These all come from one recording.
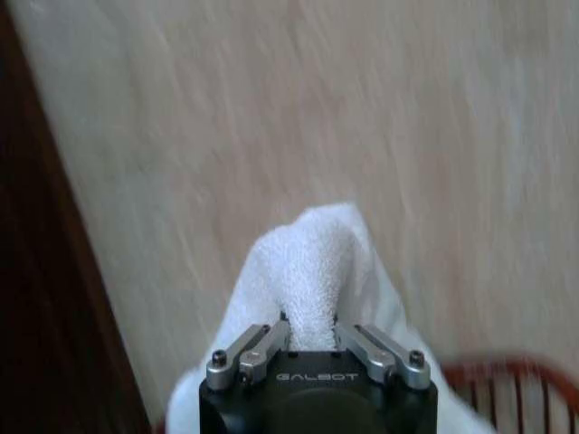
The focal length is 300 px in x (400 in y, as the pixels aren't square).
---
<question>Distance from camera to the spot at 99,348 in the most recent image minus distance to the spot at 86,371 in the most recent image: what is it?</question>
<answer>Just about -0.175 m.</answer>
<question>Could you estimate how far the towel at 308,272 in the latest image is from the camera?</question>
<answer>About 0.186 m.</answer>
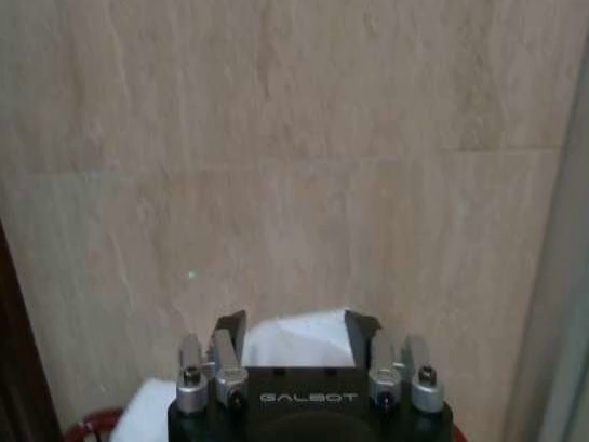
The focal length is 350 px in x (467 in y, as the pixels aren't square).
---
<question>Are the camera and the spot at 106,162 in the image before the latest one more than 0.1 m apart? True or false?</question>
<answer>true</answer>
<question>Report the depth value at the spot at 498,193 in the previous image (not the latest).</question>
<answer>The depth is 0.259 m.</answer>
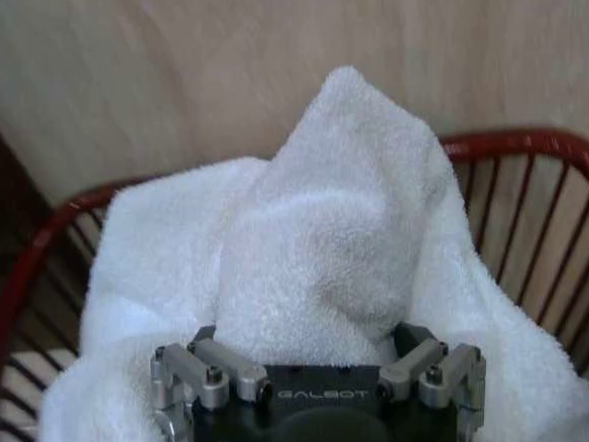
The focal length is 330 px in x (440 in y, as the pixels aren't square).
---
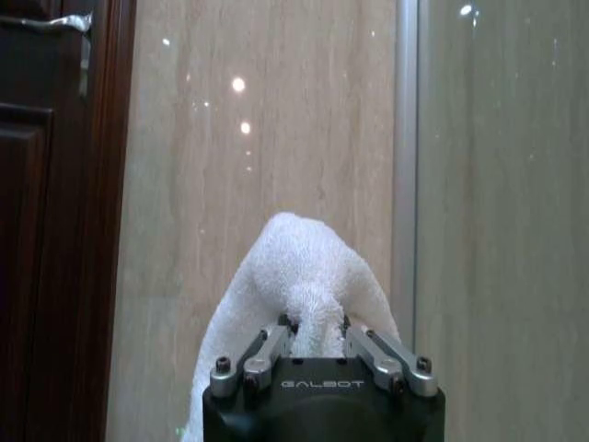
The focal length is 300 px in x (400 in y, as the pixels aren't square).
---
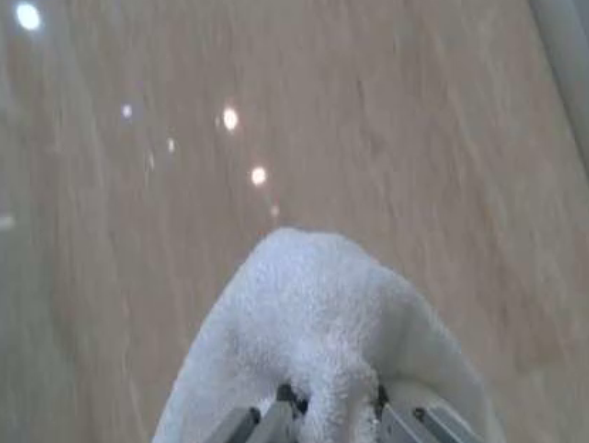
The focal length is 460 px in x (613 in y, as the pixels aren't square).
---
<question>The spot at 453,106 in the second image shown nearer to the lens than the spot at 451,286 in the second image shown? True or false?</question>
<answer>true</answer>
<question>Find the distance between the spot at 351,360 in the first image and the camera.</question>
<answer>That's 0.145 m.</answer>
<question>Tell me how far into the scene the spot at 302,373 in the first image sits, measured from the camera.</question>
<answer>The spot at 302,373 in the first image sits about 0.134 m away.</answer>
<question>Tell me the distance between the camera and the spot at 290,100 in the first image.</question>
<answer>The camera is 0.261 m from the spot at 290,100 in the first image.</answer>
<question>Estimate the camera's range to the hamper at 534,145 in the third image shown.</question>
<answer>Somewhere near 0.218 m.</answer>
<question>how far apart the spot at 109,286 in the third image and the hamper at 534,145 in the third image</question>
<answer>The distance is about 0.296 m.</answer>
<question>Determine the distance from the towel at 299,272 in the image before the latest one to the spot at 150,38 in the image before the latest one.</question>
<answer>0.534 m or so.</answer>
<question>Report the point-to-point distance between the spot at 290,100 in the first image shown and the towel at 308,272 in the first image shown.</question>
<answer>Somewhere around 0.129 m.</answer>
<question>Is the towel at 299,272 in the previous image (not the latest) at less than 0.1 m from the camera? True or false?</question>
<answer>false</answer>
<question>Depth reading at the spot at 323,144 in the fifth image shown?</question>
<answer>It's roughly 0.365 m from the lens.</answer>
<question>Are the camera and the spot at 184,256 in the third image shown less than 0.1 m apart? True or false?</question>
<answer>false</answer>
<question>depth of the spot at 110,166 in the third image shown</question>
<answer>About 0.271 m.</answer>
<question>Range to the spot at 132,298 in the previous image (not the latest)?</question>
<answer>Depth: 0.517 m.</answer>
